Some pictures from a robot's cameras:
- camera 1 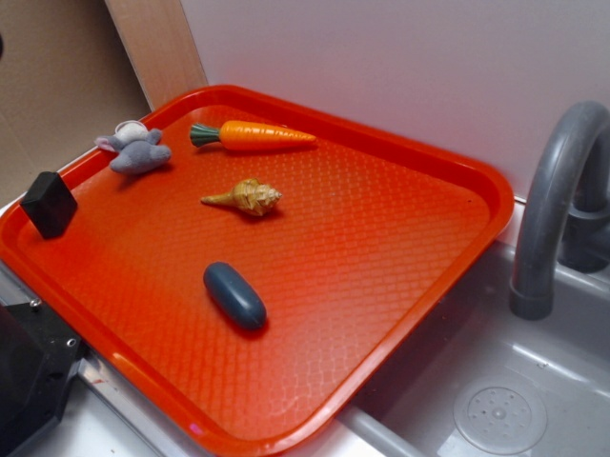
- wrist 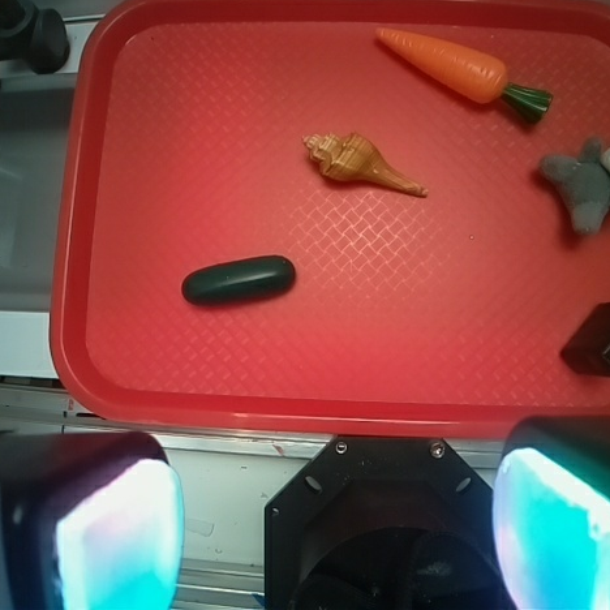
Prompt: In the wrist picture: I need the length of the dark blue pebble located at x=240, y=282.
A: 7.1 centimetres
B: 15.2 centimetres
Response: A

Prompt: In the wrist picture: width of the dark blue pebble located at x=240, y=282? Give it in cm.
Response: 2.5 centimetres

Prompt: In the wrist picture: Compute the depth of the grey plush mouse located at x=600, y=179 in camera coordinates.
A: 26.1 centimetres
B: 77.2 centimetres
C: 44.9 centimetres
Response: A

